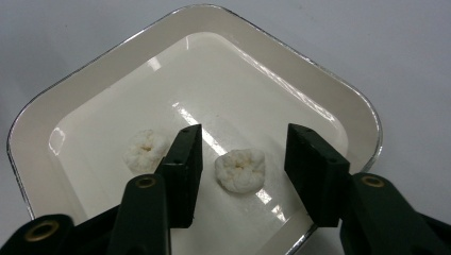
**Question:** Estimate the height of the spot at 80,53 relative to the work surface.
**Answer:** 0.0 inches

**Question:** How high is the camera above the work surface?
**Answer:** 4.5 inches

